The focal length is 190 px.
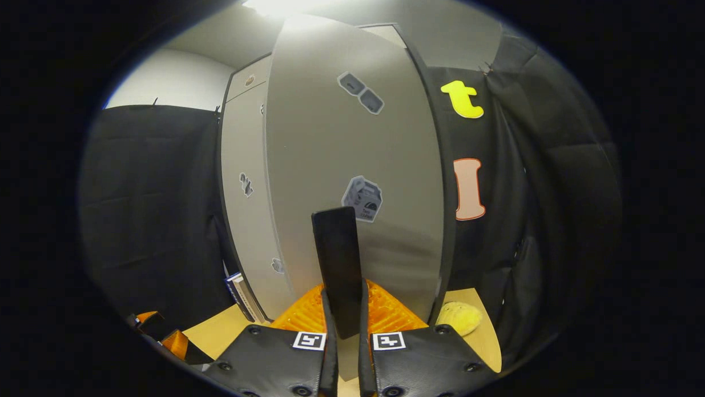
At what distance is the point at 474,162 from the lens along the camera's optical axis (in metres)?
0.699

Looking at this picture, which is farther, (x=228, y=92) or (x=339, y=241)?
(x=228, y=92)

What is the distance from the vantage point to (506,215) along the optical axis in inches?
25.73

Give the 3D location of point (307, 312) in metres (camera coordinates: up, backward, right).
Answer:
(-0.078, -0.089, -0.027)

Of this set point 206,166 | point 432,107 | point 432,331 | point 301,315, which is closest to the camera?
point 432,331

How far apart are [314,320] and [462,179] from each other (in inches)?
33.35

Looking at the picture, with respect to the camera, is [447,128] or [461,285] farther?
[461,285]

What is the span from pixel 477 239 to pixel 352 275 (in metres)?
0.880

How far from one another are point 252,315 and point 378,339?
0.785 meters

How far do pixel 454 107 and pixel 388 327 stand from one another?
3.176 feet

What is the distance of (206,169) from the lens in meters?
1.027

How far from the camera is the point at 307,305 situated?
0.098 m

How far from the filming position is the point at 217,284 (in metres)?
0.994

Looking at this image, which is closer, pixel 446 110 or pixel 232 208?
pixel 232 208

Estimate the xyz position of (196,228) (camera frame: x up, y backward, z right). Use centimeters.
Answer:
(-22.8, -93.6, -110.6)

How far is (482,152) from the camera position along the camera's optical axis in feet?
2.238

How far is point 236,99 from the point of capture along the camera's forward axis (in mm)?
348

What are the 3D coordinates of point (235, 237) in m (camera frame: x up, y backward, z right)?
(-0.112, -0.396, -0.302)

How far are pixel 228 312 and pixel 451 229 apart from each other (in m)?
0.992

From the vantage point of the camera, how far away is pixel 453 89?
67.1 cm

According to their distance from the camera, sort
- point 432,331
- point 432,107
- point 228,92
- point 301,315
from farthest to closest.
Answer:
point 228,92
point 432,107
point 301,315
point 432,331

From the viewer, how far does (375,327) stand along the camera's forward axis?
7.4cm

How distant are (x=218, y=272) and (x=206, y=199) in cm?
64.3
